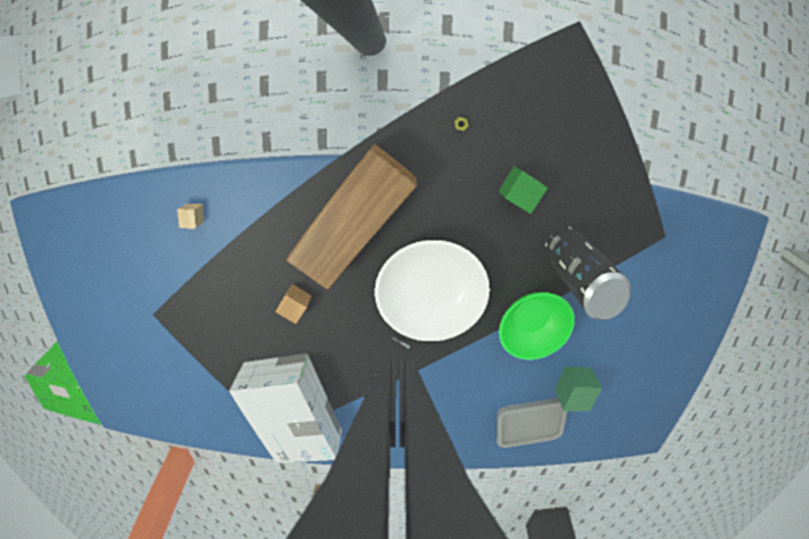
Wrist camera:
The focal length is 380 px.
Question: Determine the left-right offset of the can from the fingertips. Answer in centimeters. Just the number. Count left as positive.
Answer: -18.2

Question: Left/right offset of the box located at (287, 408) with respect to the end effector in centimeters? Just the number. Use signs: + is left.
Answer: +15.5

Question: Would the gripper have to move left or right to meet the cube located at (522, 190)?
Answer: right

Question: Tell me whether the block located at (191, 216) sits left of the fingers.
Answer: yes

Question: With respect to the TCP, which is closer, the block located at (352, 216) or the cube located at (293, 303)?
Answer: block

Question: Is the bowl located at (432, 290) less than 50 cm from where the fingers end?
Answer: yes

